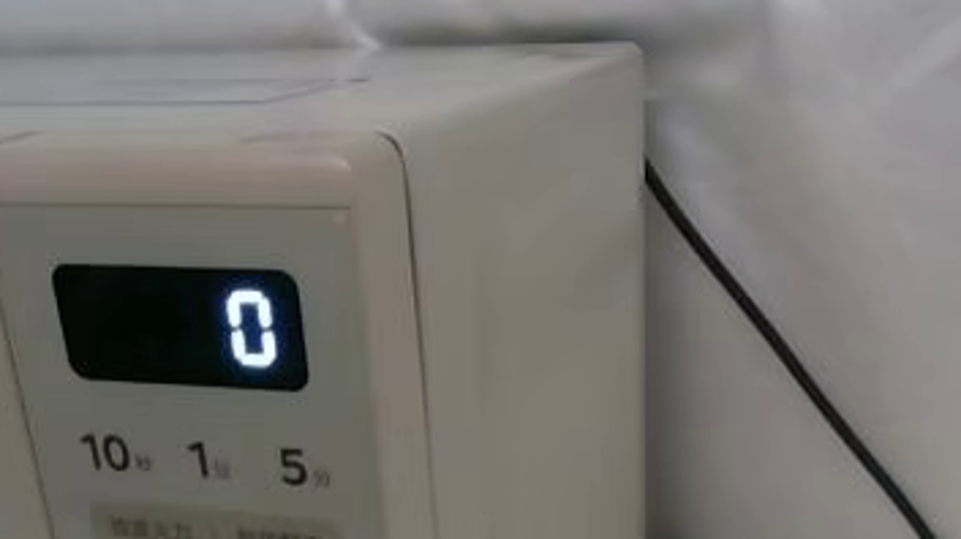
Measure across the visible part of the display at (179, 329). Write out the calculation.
Physical size ≈ 2.2 cm
Opposite edges: (178, 382), (181, 270)
Apparent size = √((181 − 178)² + (382 − 270)²) = 112 px
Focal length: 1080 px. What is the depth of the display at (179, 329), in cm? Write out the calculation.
Depth = focal length × physical size ÷ apparent size = 1080 × 2.2 ÷ 112 = 21.2 cm
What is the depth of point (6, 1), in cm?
51.8
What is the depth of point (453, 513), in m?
0.242
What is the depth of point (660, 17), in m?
0.444
